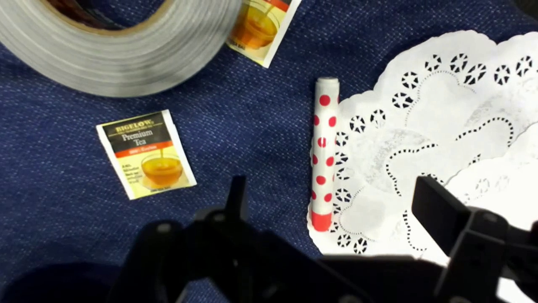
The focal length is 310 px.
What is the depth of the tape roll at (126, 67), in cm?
15.6
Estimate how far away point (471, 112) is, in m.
0.24
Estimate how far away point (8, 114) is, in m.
0.22
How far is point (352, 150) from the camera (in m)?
0.24
